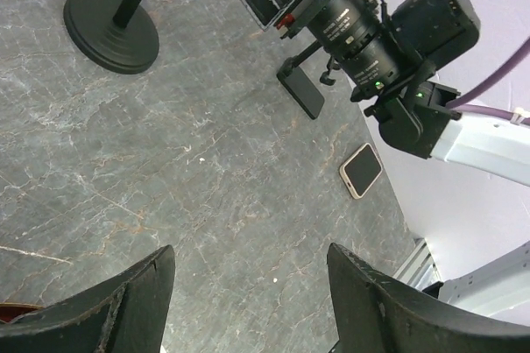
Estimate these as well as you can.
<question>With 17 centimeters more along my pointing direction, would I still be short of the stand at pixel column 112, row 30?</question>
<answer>Yes</answer>
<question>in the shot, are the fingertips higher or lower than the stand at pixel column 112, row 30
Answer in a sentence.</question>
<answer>The fingertips are lower in the shot.</answer>
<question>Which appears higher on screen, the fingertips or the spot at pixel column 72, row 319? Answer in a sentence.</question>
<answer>The fingertips are higher in the photo.</answer>
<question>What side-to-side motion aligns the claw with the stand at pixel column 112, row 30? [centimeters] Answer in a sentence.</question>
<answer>The horizontal offset in the image from the tool tip to the stand at pixel column 112, row 30 is 16.9 centimeters left.</answer>
